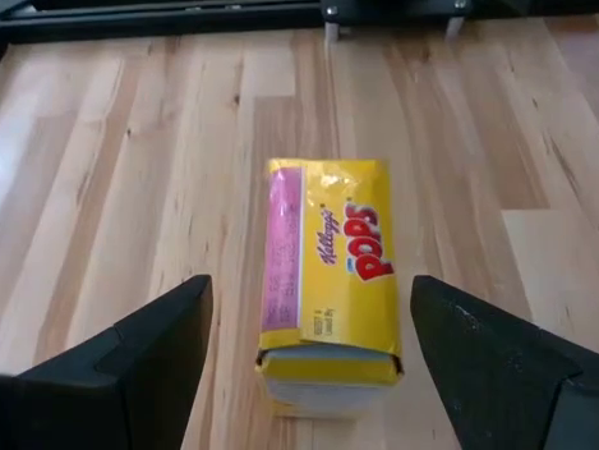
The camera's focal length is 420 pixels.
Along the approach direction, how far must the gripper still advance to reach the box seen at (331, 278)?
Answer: about 0.2 in
